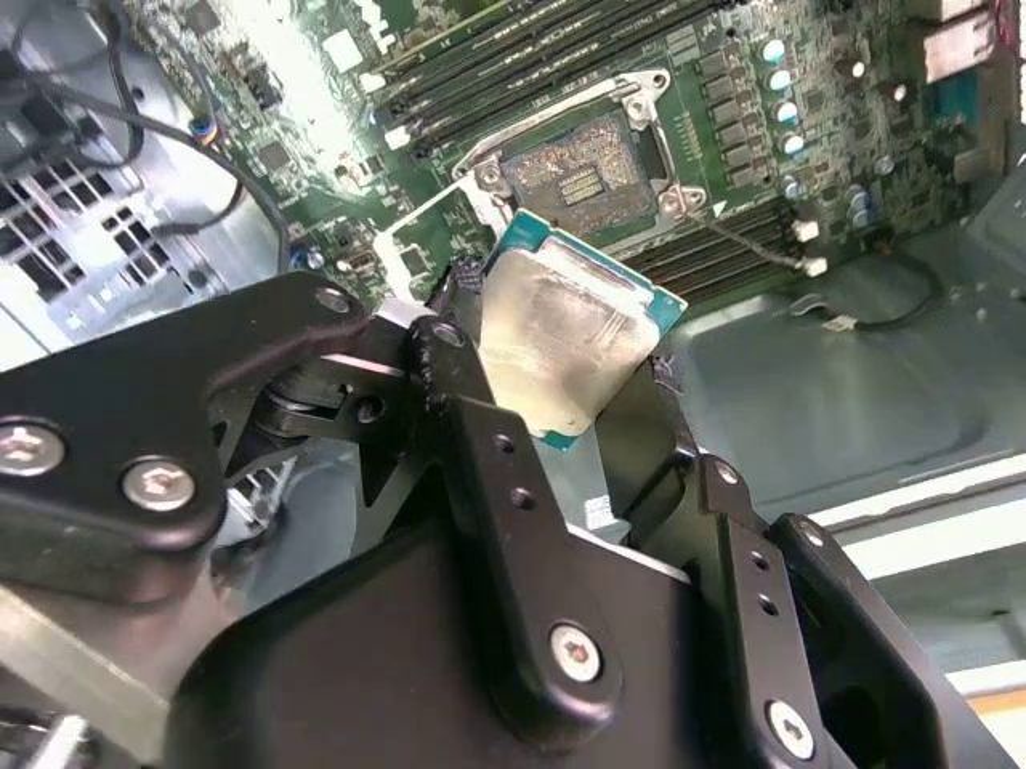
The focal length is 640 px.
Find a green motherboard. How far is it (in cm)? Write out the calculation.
Pixel: (401, 124)
Endpoints: (230, 152), (996, 152)
Size in pixels = 996 − 230 = 766 px
Physical size ≈ 33.0 cm
Depth = focal length × physical size ÷ size in pixels = 640 × 33.0 ÷ 766 = 27.6 cm
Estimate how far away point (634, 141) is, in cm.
27.8
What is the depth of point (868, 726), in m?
0.087
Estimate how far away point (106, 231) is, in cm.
29.3
